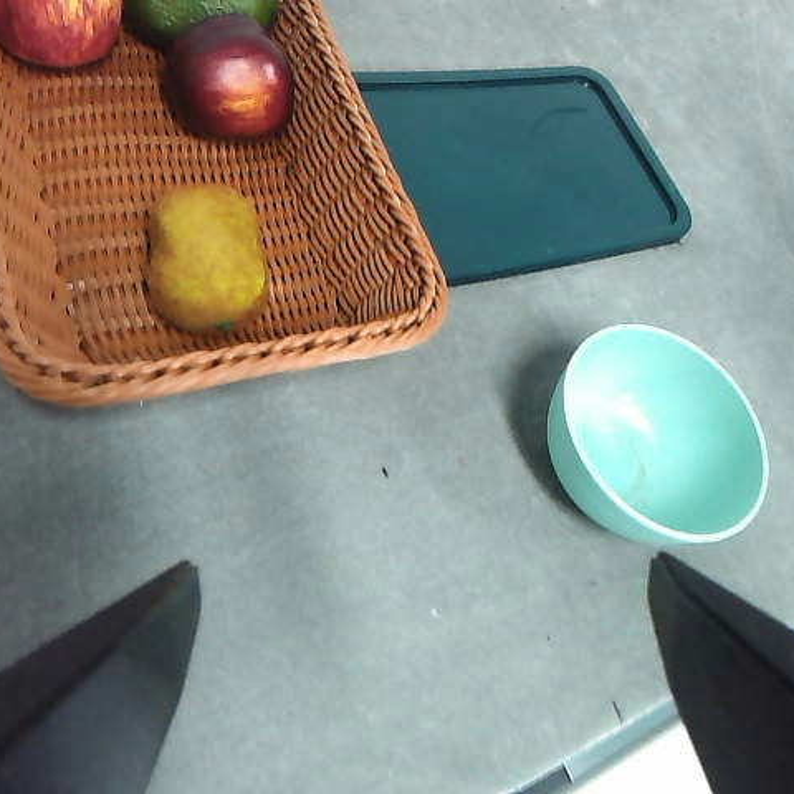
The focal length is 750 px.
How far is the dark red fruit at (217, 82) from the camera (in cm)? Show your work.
True span ≈ 6.5 cm
Opposite edges: (171, 94), (288, 65)
Span in the image = √((288 − 171)² + (94 − 65)²) = 121 px
Depth = focal length × true span ÷ span in the image = 750 × 6.5 ÷ 121 = 40.3 cm
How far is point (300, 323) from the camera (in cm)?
38.9
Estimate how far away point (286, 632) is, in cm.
32.6
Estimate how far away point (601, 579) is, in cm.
39.6
